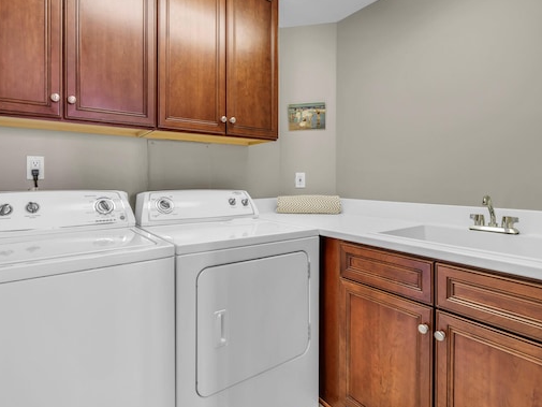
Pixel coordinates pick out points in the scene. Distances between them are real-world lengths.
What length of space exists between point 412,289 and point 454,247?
9.0 inches

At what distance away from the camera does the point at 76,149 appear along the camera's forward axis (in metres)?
1.63

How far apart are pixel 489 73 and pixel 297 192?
52.7 inches

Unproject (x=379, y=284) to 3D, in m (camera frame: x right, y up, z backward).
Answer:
(0.45, -0.33, -1.40)

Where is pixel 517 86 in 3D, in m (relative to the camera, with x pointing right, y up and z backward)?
(1.15, 0.55, -1.51)

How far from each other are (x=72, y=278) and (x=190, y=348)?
50cm

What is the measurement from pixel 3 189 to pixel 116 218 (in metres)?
0.53

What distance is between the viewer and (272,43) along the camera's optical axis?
6.41 feet

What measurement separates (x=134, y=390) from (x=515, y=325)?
4.04 feet

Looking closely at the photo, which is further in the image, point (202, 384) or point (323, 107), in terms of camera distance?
point (323, 107)

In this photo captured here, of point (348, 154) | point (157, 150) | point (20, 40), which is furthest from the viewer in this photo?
point (348, 154)

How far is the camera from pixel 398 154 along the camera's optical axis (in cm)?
202

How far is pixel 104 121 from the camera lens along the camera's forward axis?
1418 mm

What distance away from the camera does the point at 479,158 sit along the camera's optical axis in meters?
1.66

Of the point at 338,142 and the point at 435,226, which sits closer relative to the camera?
the point at 435,226

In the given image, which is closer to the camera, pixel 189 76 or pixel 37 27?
pixel 37 27

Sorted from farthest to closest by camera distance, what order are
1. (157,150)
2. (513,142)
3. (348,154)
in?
(348,154), (157,150), (513,142)

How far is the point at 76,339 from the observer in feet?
3.29

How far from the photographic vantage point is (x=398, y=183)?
2.03 metres

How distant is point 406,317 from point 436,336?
128 millimetres

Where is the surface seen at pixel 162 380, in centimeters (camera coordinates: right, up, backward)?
(-39, -63, -118)

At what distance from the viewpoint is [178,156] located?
1.96 meters

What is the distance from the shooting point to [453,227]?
1.71 m
